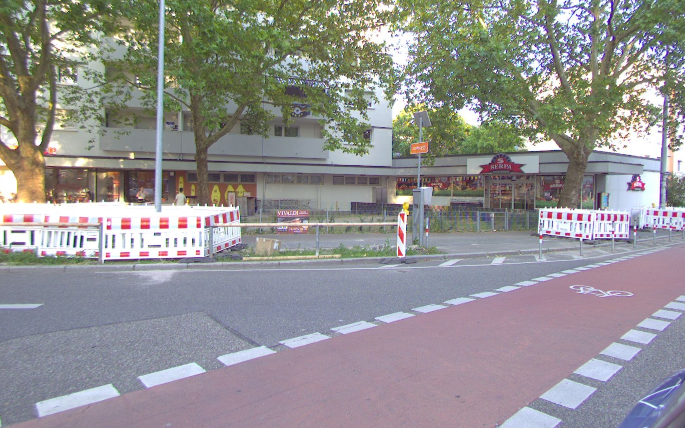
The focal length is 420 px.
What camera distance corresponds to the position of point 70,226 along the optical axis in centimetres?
881

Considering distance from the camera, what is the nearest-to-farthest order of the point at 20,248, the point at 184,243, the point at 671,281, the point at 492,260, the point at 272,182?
the point at 671,281, the point at 20,248, the point at 492,260, the point at 184,243, the point at 272,182

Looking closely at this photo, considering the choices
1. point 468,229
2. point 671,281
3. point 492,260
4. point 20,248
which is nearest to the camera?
point 671,281

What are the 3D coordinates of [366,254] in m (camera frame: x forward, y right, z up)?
(10.49, 0.59, -0.96)

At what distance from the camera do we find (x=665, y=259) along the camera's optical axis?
1112cm

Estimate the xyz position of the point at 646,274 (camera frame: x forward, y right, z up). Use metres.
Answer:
(8.81, 6.12, -1.15)

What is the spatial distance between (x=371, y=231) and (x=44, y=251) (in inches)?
415

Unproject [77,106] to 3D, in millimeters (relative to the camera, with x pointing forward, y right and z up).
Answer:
(24903, -16629, 6480)

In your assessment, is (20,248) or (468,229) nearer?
(20,248)

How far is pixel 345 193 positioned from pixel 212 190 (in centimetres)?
972

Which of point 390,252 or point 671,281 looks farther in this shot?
point 390,252

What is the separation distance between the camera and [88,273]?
772cm

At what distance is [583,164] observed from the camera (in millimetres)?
21873

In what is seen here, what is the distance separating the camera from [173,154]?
1063 inches

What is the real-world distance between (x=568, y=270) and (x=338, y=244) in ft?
18.6

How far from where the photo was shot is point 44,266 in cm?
802

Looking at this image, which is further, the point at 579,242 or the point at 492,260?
the point at 579,242

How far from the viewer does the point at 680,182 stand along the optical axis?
1709 inches

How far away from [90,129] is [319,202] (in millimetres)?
15477

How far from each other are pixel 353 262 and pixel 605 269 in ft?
17.7

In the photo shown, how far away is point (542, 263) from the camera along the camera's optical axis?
1016cm

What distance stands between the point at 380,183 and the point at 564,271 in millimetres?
24000

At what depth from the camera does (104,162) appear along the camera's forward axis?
78.7 feet
